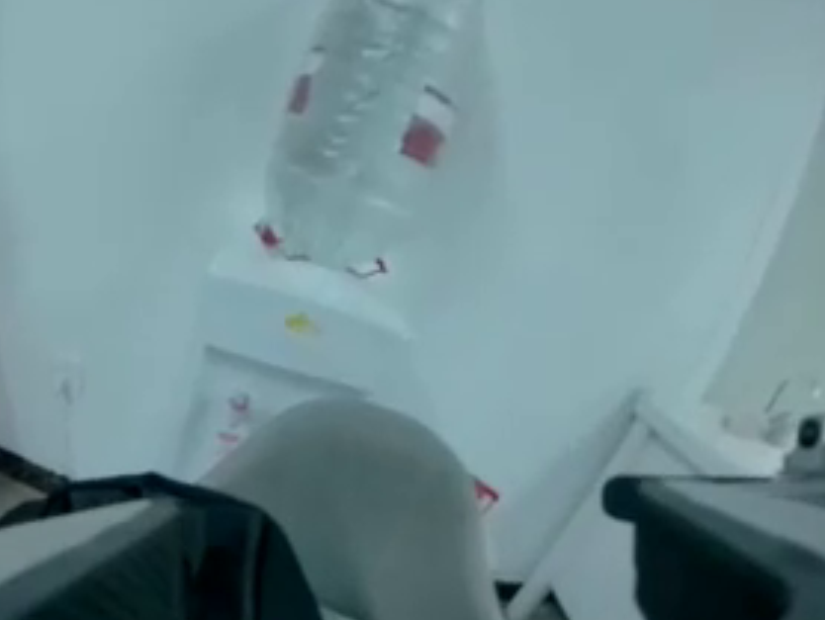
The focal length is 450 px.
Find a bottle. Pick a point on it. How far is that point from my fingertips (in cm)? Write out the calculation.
Where the fingertips would meet: pixel (425, 487), depth ≈ 11.0 cm
Bottle: pixel (369, 123), depth ≈ 57.8 cm
Ahead = object depth − fingertip depth = 57.8 − 11.0 = 46.8 cm
Right of the fingertips ≈ -4.1 cm
Down from the fingertips ≈ -26.6 cm
Total distance = √(ahead² + right² + down²) = √(46.8² + (-4.1)² + (-26.6)²) = 54.0 cm
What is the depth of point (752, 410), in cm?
113.4
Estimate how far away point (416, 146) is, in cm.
60.8
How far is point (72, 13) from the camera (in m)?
0.655
